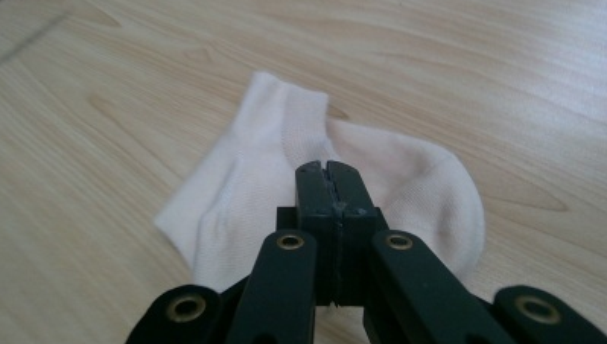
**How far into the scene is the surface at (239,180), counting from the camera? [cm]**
About 14.5 centimeters.

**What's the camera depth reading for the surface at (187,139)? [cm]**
About 17.0 centimeters.

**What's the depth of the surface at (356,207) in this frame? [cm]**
About 8.2 centimeters.

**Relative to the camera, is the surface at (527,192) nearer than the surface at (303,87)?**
Yep.

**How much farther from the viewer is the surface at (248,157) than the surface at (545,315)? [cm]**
About 10.1 centimeters.

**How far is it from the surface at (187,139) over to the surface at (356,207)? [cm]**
About 11.7 centimeters.

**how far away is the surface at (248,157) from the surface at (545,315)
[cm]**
About 12.5 centimeters.

